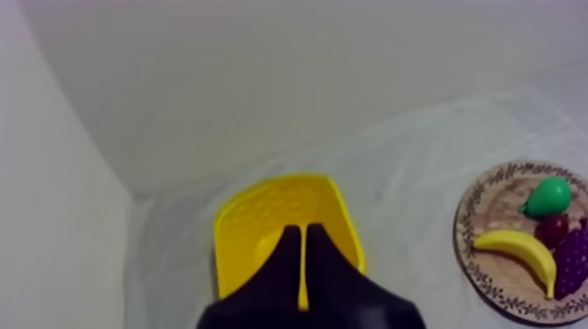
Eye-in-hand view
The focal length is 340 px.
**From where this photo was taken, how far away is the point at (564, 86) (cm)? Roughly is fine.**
68 centimeters

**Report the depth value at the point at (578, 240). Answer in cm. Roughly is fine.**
37 centimeters

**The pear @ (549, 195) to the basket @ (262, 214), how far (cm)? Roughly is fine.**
49 centimeters

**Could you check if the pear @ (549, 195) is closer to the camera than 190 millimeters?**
no

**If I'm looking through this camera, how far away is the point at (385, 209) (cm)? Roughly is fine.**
58 centimeters

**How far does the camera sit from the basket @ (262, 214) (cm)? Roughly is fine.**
57 centimeters

